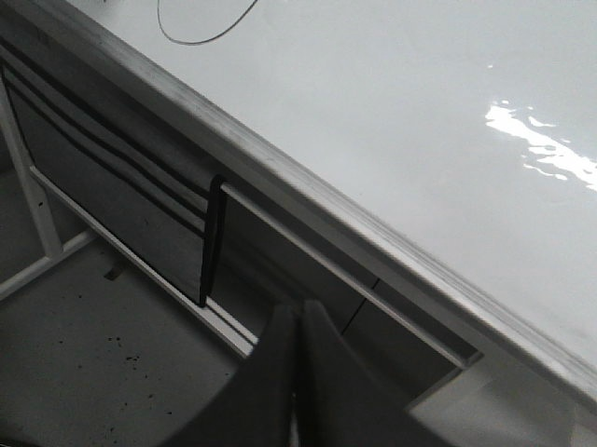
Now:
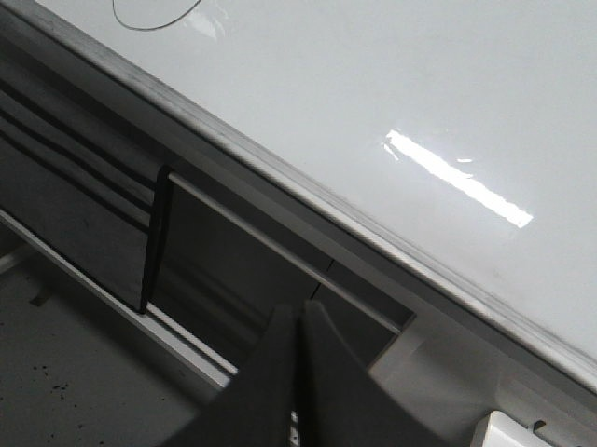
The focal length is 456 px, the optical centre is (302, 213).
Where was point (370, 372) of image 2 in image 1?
[430, 397]
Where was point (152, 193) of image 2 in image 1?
[205, 201]
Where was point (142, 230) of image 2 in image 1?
[197, 234]
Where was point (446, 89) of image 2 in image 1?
[531, 116]
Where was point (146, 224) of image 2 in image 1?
[202, 230]
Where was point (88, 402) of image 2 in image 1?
[157, 373]
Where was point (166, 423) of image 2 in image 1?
hidden
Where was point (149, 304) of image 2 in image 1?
[209, 299]
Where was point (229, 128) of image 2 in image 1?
[279, 152]
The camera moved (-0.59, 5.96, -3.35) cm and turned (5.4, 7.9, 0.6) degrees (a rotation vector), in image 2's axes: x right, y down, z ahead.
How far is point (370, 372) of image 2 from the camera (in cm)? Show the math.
Same point in image 1: (430, 397)
Lens distortion: small
With the camera's turn undone = (430, 397) rotated by (-5.4, -7.9, -0.6) degrees = (370, 442)
Shift in y = 442 − 372 = 70 px
Pixels from centre = 442 − 213 = 229 px
Depth = (focal length × move down − pixels from centre × move ahead) ÷ shift = (456 × 5.96 − 229 × (-3.35)) ÷ 70 = (2717.76 − (-767.15)) ÷ 70 = 3484.91 ÷ 70 = 49.8 cm
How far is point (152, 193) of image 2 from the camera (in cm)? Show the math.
Same point in image 1: (205, 201)
Lens distortion: small
With the camera's turn undone = (205, 201) rotated by (-5.4, -7.9, -0.6) degrees = (137, 246)
Shift in y = 246 − 193 = 53 px
Pixels from centre = 246 − 213 = 33 px
Depth = (focal length × move down − pixels from centre × move ahead) ÷ shift = (456 × 5.96 − 33 × (-3.35)) ÷ 53 = (2717.76 − (-110.55)) ÷ 53 = 2828.31 ÷ 53 = 53.4 cm
